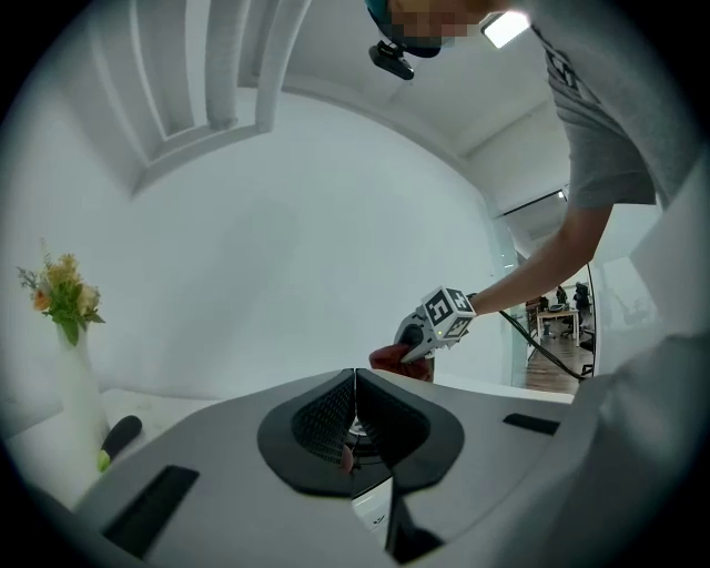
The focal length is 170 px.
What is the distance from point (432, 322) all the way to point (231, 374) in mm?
588

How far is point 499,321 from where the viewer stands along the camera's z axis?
1.12m

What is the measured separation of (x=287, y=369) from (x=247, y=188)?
660 millimetres

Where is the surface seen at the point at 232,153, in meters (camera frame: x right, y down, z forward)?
(-0.494, -0.536, 0.475)

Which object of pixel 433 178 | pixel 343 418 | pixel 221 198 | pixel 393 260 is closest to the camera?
pixel 343 418

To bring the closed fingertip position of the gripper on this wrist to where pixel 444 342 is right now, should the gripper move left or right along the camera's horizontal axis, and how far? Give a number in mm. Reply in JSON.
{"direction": "right", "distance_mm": 166}

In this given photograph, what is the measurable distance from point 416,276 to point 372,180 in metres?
0.51

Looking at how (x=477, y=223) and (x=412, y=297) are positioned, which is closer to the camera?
(x=412, y=297)

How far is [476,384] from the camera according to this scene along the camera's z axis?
82.4 cm

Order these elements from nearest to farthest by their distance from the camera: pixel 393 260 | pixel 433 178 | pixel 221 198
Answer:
pixel 221 198 → pixel 393 260 → pixel 433 178

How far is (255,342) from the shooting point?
18.58 inches

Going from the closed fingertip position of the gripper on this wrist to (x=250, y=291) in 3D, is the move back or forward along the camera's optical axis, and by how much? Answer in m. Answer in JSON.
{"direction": "forward", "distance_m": 0.375}

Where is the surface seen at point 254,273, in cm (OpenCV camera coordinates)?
(-32.6, -4.3, 49.4)

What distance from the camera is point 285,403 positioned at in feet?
0.20

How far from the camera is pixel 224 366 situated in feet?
1.36

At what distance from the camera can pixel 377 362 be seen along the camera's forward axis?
0.39 metres

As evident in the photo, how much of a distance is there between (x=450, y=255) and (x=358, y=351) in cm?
73.8

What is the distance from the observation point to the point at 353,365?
0.58 meters

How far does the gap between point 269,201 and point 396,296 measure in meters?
0.62

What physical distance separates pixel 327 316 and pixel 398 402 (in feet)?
1.72

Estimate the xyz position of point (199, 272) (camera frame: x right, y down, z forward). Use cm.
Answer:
(-49.8, -4.6, 41.9)

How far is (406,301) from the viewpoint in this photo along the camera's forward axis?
28.04 inches

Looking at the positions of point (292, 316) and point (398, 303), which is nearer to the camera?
point (292, 316)

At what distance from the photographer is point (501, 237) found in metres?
1.31

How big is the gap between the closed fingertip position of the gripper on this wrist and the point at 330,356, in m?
0.49

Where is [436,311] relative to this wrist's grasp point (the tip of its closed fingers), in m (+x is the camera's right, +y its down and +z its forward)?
(0.146, -0.007, 0.189)

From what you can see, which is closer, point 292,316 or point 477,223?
point 292,316
